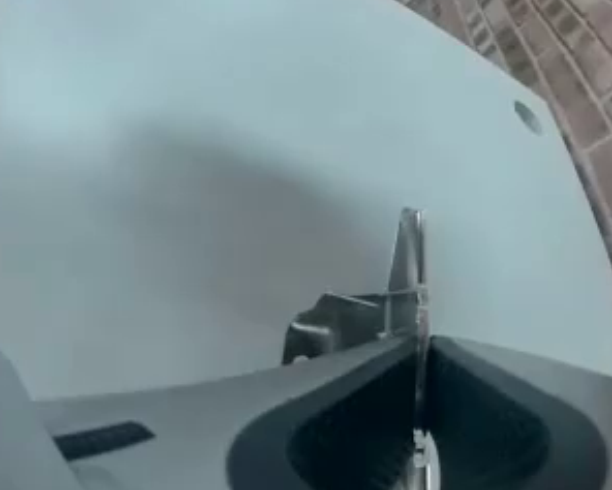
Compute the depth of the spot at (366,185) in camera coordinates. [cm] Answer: 19.7 cm
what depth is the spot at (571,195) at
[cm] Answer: 27.4 cm
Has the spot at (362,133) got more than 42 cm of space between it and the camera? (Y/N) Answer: N
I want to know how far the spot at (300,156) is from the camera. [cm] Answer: 19.0 cm
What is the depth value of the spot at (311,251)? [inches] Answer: 6.9 in
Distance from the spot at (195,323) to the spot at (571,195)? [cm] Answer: 38.9 cm
